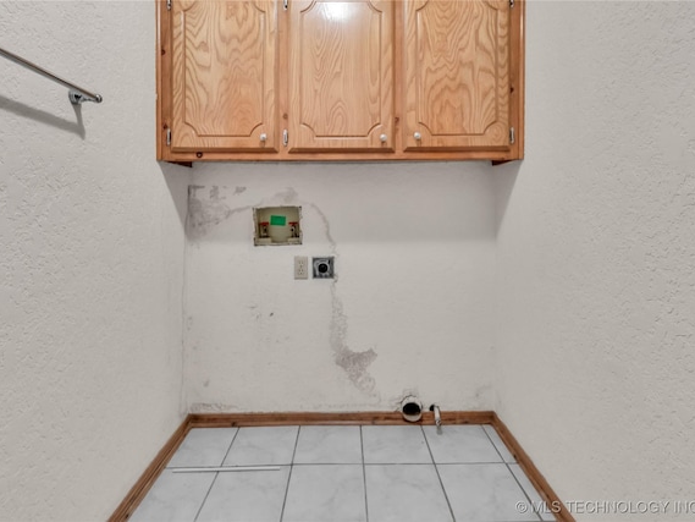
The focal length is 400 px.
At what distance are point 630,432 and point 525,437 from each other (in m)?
0.68

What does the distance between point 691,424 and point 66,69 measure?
1.69 m

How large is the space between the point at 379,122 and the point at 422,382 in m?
1.23

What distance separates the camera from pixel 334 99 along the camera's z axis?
1.63 m

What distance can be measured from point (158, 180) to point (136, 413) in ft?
2.90

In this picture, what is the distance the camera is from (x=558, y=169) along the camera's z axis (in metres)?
1.31

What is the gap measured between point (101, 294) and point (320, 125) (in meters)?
0.99

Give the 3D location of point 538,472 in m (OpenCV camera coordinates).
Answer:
(0.70, 0.78, 1.48)

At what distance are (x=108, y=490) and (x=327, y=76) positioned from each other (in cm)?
165

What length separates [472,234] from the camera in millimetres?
1958

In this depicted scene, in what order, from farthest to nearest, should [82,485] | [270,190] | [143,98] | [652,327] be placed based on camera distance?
1. [270,190]
2. [143,98]
3. [82,485]
4. [652,327]

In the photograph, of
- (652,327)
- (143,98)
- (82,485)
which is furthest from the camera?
(143,98)

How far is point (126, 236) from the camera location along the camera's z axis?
136cm

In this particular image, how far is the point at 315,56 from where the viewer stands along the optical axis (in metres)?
1.62

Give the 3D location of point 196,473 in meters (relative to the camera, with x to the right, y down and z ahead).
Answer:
(-0.59, 0.83, 1.57)

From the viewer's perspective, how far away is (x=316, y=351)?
1988mm

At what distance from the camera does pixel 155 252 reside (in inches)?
62.5

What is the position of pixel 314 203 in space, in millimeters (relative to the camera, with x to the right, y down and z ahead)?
(-160, -279, 1958)

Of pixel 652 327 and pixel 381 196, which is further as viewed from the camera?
pixel 381 196

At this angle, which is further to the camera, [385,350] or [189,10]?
[385,350]

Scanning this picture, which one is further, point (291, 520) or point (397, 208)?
point (397, 208)

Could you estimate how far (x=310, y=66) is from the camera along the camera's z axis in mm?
1622

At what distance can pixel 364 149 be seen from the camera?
1.64m
